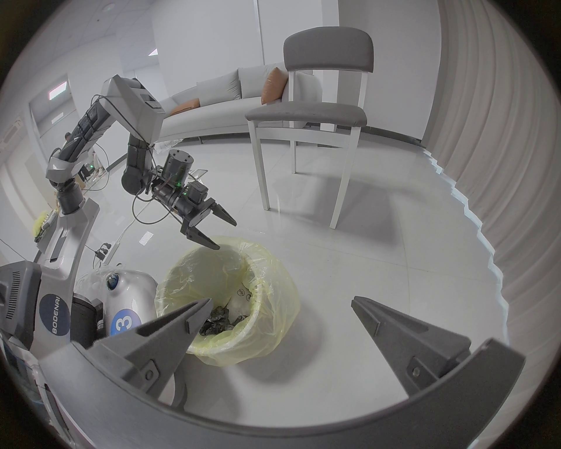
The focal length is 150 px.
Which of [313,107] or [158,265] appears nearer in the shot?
[313,107]

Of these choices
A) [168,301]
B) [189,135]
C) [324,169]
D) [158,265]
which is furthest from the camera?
[189,135]

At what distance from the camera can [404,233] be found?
0.58 m

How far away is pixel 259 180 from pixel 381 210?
62.3 centimetres

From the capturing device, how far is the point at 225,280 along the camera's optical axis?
0.33 meters

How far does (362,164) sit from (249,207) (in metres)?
0.88

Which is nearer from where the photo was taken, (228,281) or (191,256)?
(191,256)

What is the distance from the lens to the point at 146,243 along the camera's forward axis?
663mm

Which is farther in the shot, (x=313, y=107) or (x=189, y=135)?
(x=189, y=135)

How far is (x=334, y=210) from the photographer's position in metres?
0.57

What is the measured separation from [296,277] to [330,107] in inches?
23.51

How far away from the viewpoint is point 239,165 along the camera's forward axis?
1105 millimetres

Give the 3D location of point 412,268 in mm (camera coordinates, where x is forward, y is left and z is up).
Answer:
(471, -530, -173)

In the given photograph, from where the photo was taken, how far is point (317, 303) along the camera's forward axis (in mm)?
449

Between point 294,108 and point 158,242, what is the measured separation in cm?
85.7

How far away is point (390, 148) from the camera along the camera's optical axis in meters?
1.22

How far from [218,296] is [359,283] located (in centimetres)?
45.4

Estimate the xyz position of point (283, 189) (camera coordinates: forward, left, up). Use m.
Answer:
(0.852, -0.018, 0.205)

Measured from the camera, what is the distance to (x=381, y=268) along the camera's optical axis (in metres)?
0.49

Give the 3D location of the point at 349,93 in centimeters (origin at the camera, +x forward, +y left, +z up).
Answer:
(124.7, -77.0, 144.9)

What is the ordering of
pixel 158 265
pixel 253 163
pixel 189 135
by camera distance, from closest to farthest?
pixel 158 265 < pixel 253 163 < pixel 189 135

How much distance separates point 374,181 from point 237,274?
95.6 cm

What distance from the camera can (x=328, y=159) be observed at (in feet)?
3.49
